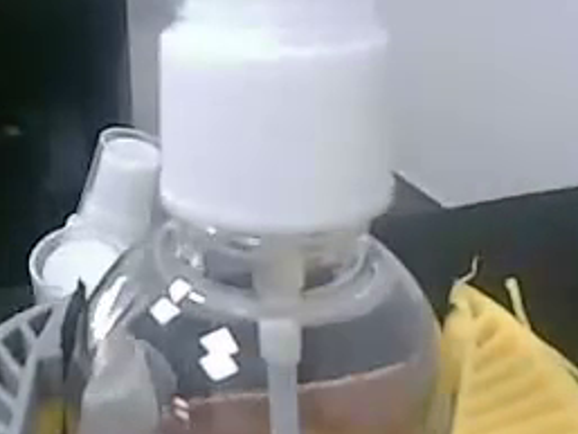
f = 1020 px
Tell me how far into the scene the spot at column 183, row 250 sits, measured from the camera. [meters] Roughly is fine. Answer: 0.11
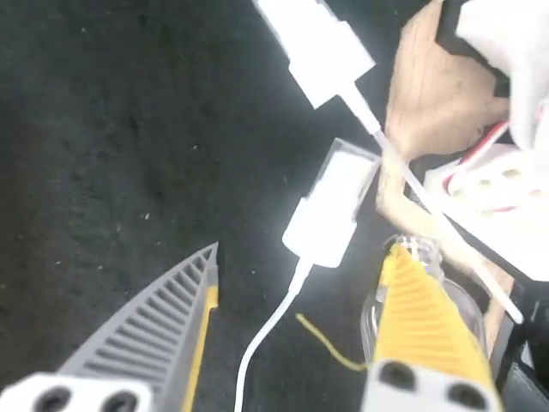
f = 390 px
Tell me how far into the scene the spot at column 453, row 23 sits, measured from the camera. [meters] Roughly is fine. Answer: 0.14
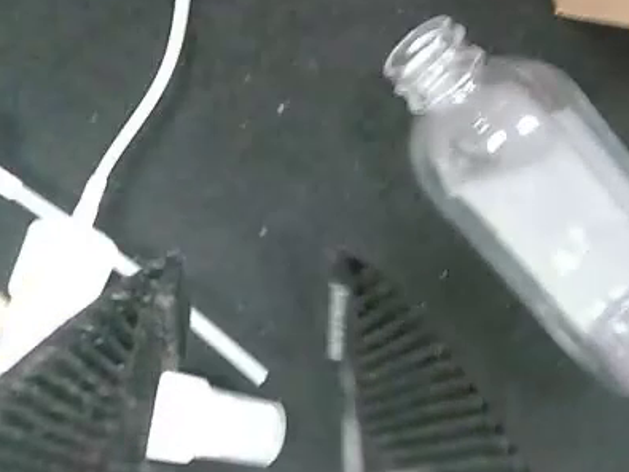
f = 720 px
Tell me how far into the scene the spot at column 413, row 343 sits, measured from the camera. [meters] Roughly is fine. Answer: 0.11
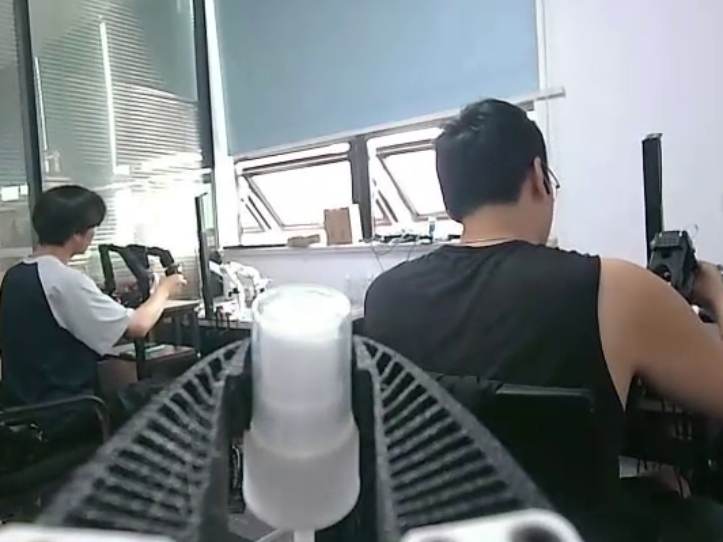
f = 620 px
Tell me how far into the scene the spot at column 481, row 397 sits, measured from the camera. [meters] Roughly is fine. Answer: 0.70
